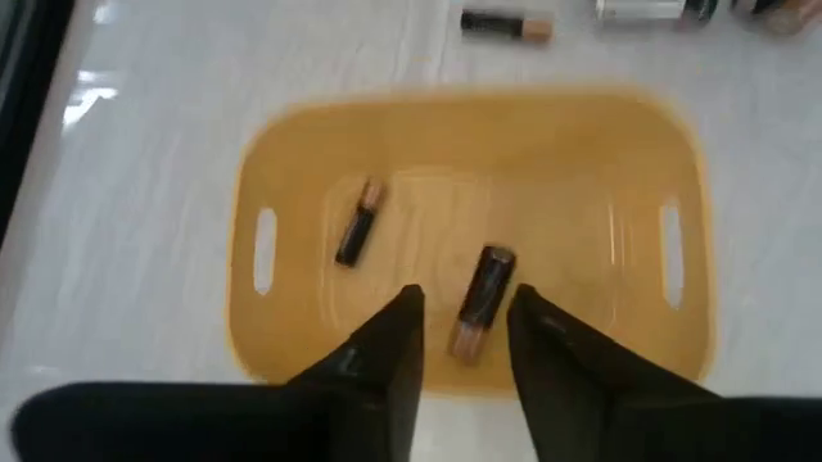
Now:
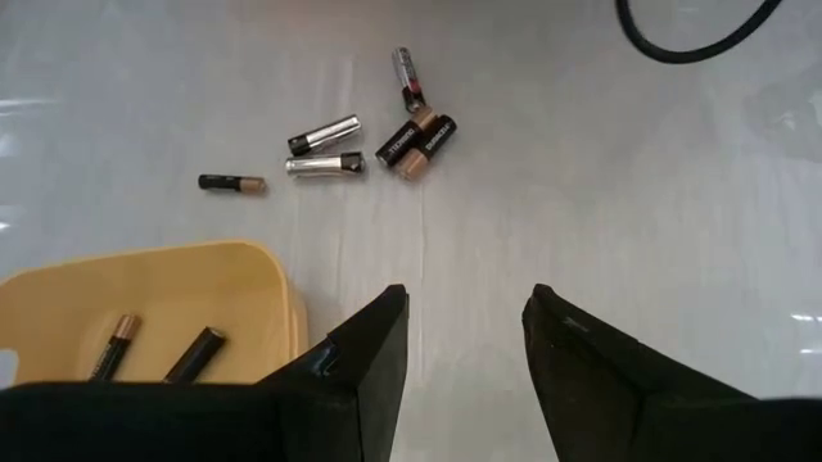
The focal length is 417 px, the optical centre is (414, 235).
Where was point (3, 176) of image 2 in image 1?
out of view
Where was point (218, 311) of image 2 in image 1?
[490, 194]
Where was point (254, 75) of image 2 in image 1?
out of view
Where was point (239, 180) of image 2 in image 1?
[522, 20]
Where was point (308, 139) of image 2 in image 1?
out of view
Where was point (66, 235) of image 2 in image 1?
[282, 75]
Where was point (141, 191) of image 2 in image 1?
[374, 26]
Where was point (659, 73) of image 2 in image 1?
out of view
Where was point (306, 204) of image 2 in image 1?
[609, 65]
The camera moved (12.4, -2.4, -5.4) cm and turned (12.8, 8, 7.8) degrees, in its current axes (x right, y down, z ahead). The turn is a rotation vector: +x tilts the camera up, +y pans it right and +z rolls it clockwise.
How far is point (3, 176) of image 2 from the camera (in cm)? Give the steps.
Match in image 1: out of view, so can't triangulate
Depth ≈ 29.8 cm
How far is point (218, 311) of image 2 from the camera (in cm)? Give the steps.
Match in image 1: (490, 194)
Lens distortion: small
Corrected for the turn = (490, 194) rotated by (-12.8, -8, -7.8) degrees = (431, 281)
Disparity in x = 431 - 218 = 213 px
Pixels from centre = 431 - 414 = 17 px
Depth = (focal length * move right - pixels from centre * move ahead) / disparity = (417 * 12.4 - 17 * (-5.4)) / 213 = (5170.8 - (-91.8)) / 213 = 5262.6 / 213 = 24.7 cm
